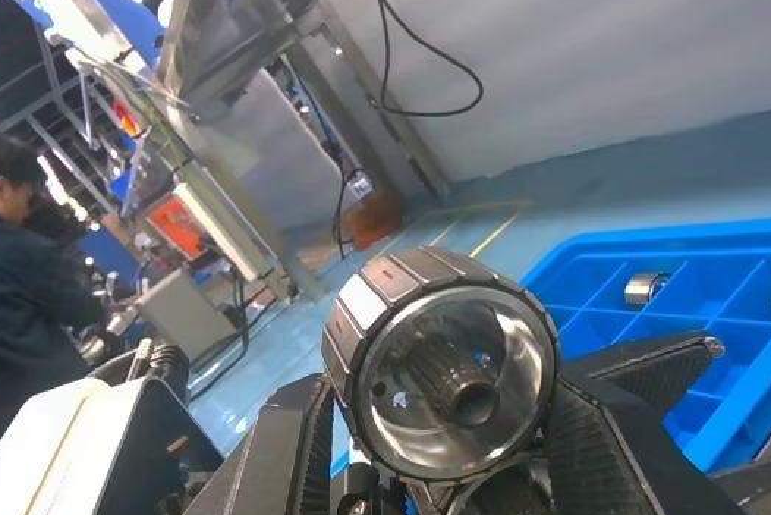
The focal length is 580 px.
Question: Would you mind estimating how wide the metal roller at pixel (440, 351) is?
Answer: Just about 3.8 cm.

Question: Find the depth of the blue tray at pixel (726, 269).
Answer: I'd say 36.5 cm.

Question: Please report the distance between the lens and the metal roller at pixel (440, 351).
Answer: The camera is 8.9 cm from the metal roller at pixel (440, 351).

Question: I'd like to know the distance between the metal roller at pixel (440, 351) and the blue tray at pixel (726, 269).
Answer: Somewhere around 35.3 cm.

